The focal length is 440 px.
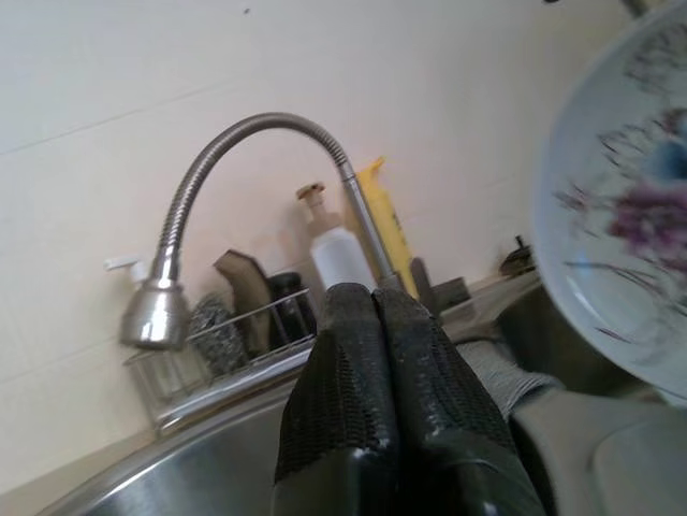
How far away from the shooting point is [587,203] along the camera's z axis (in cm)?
24.2

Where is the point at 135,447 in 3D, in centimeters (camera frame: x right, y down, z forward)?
(-21.0, 19.2, 43.4)

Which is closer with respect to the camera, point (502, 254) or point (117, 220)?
point (117, 220)

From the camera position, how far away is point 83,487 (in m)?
0.373

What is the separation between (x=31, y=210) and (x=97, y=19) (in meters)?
0.228

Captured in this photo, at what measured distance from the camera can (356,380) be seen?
0.062 metres

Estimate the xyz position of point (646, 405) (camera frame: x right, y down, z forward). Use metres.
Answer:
(0.143, 0.071, 0.205)

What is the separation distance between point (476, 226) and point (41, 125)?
0.520m

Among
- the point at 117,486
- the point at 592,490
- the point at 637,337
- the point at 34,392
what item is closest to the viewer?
the point at 592,490

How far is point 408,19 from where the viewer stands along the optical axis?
562 mm

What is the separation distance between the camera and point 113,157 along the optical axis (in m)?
0.486

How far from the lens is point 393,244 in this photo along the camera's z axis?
491 mm

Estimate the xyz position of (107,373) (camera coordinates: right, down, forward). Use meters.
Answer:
(-0.259, 0.128, 0.473)

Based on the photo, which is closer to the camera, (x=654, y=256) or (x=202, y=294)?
(x=654, y=256)

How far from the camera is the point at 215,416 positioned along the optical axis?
42.4 cm

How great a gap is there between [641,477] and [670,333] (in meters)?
0.102

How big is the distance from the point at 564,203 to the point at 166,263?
242 millimetres

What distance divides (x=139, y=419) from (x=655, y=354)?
1.581 ft

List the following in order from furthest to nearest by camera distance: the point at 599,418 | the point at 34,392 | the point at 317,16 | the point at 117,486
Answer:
the point at 317,16 → the point at 34,392 → the point at 117,486 → the point at 599,418

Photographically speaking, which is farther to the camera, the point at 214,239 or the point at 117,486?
the point at 214,239

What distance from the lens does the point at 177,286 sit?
0.274m

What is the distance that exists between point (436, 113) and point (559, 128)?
34.3 centimetres

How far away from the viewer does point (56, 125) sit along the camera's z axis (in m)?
0.477
